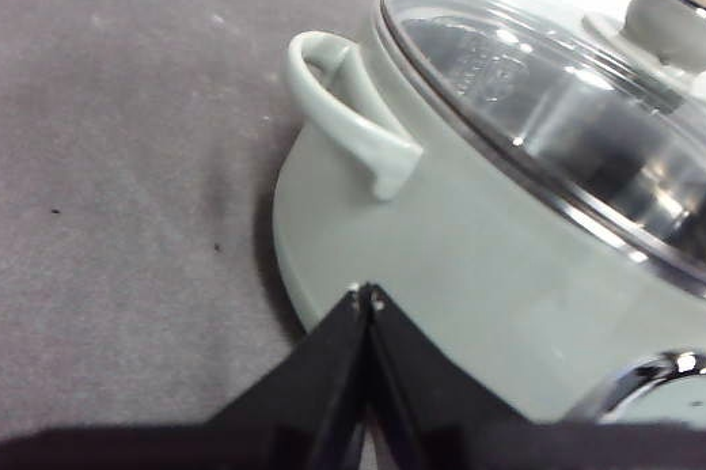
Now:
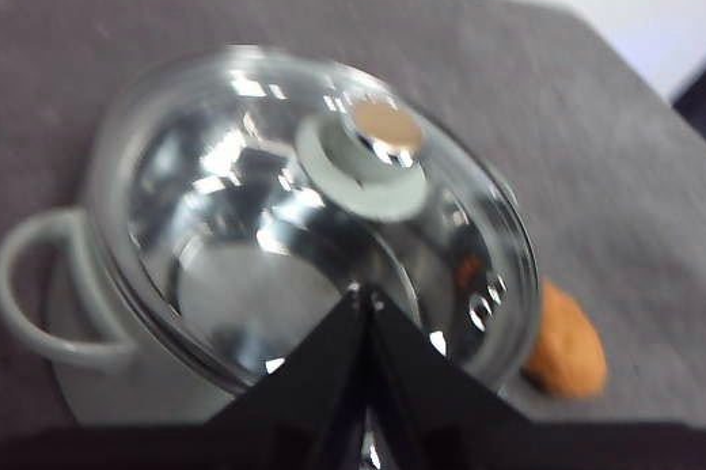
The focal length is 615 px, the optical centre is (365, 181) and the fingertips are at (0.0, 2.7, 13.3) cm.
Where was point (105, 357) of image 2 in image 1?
[390, 153]
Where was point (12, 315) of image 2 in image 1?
[310, 85]
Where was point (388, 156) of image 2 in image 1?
out of view
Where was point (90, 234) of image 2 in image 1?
[376, 47]
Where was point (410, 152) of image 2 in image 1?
out of view
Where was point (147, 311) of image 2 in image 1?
[443, 99]
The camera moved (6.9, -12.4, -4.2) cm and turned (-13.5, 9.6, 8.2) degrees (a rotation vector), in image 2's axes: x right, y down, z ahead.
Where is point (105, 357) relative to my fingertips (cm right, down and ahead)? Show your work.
Match in image 1: (390, 153)
Lens distortion: small
Without the rotation = (390, 153) rotated by (13.5, -9.6, -8.2) degrees = (270, 7)
Shift in y = 7 - 357 = -350 px
Pixels from centre = 7 - 181 = -174 px
Depth = (focal length * move down - pixels from centre * move ahead) / shift = (615 * (-12.4) - (-174) * (-4.2)) / (-350) = (-7626 - 730.8) / (-350) = -8356.8 / (-350) = 23.9 cm
Right of the camera = (x - centre x) * depth / focal length = (105 - 365) * 23.9 / 615 = -10.1 cm
Down from the camera = (y - centre y) * depth / focal length = (357 - 181) * 23.9 / 615 = 6.8 cm
Offset = (right, down, depth) - fingertips = (-10.1, 6.8, 23.9) - (0.0, 2.7, 13.3) = (-10.1, 4.1, 10.6) cm
Between the fingers? no
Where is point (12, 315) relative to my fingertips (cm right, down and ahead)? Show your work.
Match in image 1: (310, 85)
Lens distortion: small
Without the rotation = (310, 85) rotated by (13.5, -9.6, -8.2) degrees = (170, -60)
Shift in y = -60 - 315 = -375 px
Pixels from centre = -60 - 181 = -241 px
Depth = (focal length * move down - pixels from centre * move ahead) / shift = (615 * (-12.4) - (-241) * (-4.2)) / (-375) = (-7626 - 1012.2) / (-375) = -8638.2 / (-375) = 23.0 cm
Right of the camera = (x - centre x) * depth / focal length = (12 - 365) * 23.0 / 615 = -13.2 cm
Down from the camera = (y - centre y) * depth / focal length = (315 - 181) * 23.0 / 615 = 5.0 cm
Offset = (right, down, depth) - fingertips = (-13.2, 5.0, 23.0) - (0.0, 2.7, 13.3) = (-13.2, 2.3, 9.7) cm
Between the fingers? no
